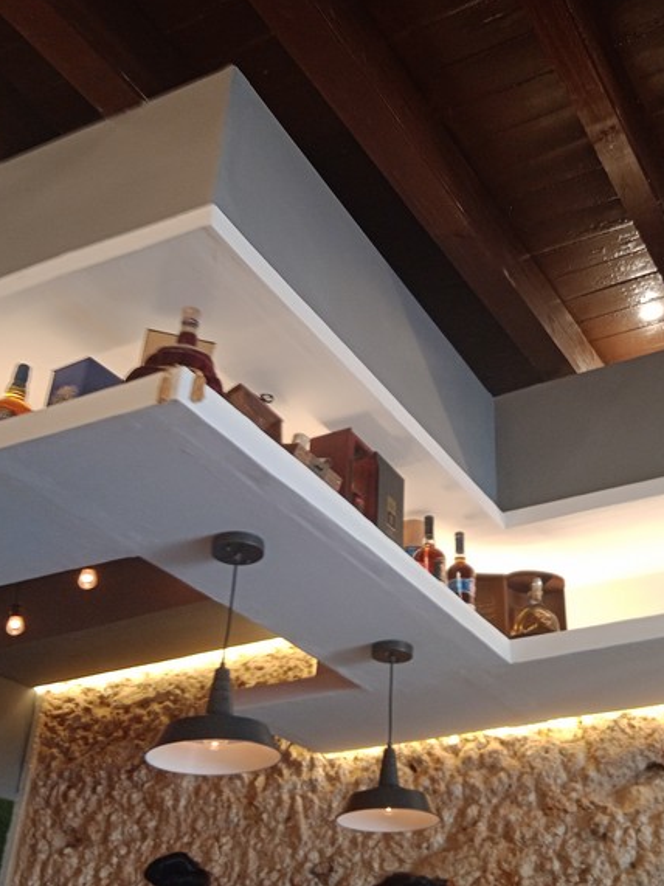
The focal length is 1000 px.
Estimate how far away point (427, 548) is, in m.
2.667
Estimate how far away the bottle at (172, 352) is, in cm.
190.7
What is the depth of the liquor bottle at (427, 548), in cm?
270.8
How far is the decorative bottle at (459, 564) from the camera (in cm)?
284.4
